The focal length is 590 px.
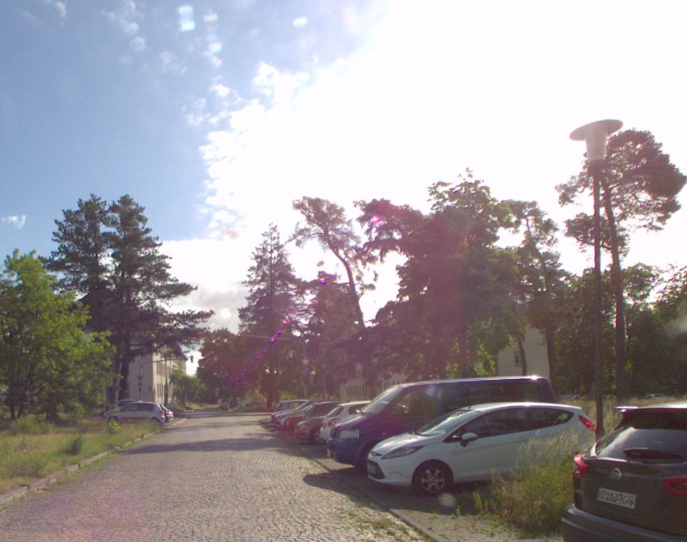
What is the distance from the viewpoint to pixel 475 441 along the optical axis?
10051 mm

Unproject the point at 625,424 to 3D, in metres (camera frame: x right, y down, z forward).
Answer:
(2.13, 1.21, 4.98)

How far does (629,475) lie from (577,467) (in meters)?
0.56

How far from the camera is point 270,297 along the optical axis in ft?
248

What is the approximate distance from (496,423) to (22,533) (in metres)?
8.66

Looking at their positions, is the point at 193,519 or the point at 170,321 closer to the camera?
the point at 193,519

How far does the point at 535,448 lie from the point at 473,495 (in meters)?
1.93

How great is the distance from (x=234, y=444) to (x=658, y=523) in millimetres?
16208

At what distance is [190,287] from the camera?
5956cm

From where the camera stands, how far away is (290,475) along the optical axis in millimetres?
11728

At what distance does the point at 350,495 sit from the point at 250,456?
18.9 ft

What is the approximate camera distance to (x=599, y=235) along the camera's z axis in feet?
31.3

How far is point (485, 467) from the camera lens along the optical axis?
991cm

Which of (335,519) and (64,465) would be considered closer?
(335,519)

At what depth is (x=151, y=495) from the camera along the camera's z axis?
28.0ft

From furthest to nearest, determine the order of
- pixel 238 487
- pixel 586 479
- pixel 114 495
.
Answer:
1. pixel 238 487
2. pixel 114 495
3. pixel 586 479

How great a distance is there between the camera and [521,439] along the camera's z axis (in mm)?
10217

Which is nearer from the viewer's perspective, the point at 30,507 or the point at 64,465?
the point at 30,507

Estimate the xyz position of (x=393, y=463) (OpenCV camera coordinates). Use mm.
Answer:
(803, 3174, 9851)

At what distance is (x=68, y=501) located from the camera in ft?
26.4

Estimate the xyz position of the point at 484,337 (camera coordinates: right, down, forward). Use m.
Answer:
(10.20, 5.21, 47.86)

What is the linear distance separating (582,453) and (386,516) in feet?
11.9

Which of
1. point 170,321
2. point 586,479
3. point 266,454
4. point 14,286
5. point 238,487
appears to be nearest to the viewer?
point 586,479
